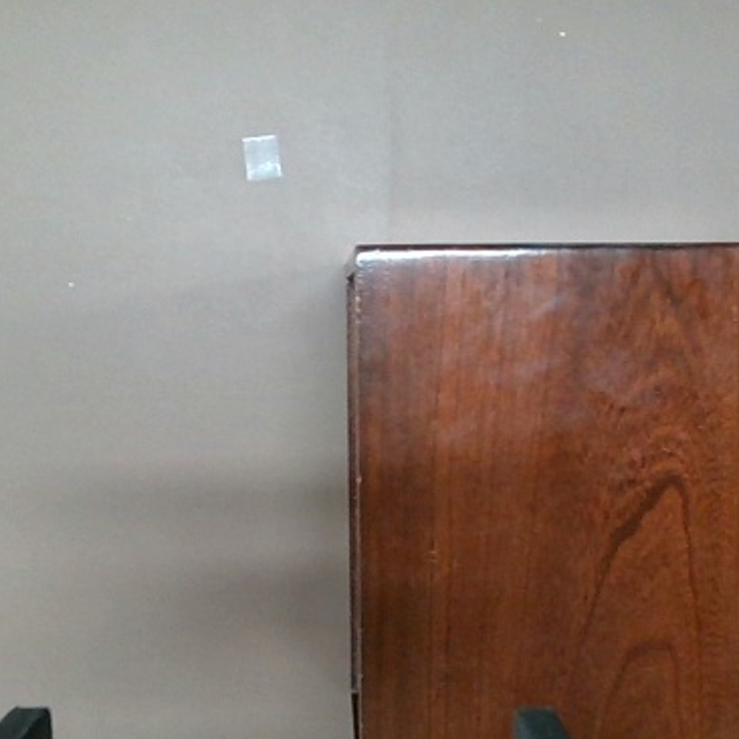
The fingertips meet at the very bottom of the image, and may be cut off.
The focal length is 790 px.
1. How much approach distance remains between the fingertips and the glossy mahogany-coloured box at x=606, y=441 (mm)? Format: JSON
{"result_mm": 227}
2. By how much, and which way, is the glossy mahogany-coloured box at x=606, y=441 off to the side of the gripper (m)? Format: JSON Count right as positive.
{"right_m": 0.14}
